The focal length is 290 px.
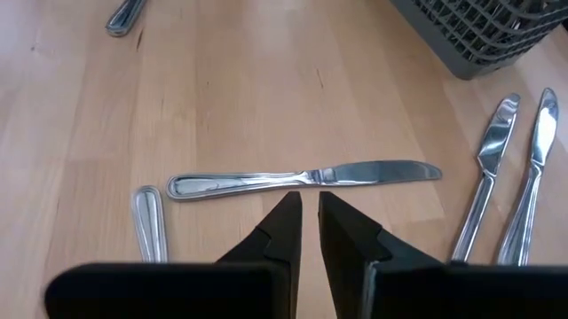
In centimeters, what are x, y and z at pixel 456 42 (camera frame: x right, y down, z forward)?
(16.8, -11.2, 27.4)

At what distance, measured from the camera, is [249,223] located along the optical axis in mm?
205

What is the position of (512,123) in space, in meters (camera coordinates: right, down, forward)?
(0.216, -0.033, 0.266)

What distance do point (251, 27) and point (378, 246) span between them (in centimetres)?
27.9

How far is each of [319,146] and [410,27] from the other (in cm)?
19.2

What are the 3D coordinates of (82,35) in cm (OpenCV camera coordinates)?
(-18.5, -11.5, 26.5)

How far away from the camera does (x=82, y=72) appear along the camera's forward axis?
0.810 feet

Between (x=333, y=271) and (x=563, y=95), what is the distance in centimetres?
35.3

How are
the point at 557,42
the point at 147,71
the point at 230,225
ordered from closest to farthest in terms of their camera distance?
1. the point at 230,225
2. the point at 147,71
3. the point at 557,42

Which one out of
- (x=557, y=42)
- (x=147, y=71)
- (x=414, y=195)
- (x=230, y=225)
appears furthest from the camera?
(x=557, y=42)

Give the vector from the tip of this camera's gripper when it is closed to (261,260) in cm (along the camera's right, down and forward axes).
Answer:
(-1.5, 0.2, -5.0)

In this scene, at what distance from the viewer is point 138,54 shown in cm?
26.1

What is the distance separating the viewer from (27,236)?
18.7 centimetres

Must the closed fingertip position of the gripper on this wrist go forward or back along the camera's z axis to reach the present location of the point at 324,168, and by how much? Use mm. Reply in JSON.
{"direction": "forward", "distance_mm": 119}

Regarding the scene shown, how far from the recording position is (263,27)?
0.29 m

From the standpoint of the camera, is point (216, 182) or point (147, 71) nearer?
point (216, 182)

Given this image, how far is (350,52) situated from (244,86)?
11.5 centimetres

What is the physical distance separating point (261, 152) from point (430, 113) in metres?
0.16

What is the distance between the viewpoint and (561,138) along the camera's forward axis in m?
0.27

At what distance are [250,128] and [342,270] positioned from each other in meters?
0.17

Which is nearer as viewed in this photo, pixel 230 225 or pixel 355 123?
pixel 230 225

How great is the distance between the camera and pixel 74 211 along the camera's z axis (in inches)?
7.74

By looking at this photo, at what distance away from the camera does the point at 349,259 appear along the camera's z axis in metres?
0.07

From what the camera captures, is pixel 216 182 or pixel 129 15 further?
pixel 129 15

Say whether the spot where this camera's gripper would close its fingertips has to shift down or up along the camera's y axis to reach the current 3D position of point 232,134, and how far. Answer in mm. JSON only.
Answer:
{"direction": "up", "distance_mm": 39}

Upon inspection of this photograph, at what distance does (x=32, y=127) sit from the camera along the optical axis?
220 millimetres

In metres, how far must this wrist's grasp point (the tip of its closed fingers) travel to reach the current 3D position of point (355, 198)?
0.12
